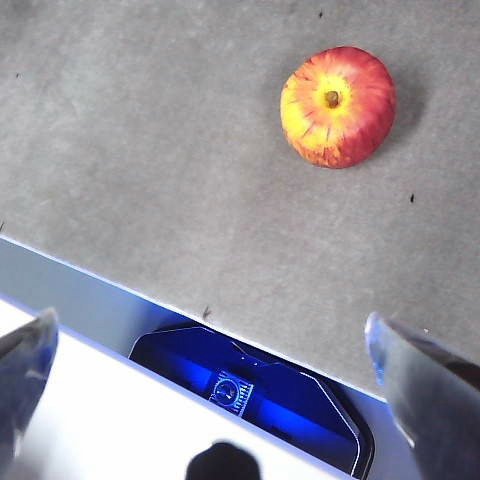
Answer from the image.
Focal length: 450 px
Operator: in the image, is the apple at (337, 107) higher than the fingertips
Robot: Yes.
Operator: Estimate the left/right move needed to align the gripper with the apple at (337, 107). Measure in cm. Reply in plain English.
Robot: For the fingers to line up with the apple at (337, 107), the hand should shift 7.3 centimeters right.
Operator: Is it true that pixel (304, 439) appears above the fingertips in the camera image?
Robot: No.
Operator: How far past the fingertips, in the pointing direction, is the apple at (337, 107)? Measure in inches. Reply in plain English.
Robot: For the fingertips to be even with the apple at (337, 107), the arm must advance 6.5 inches.
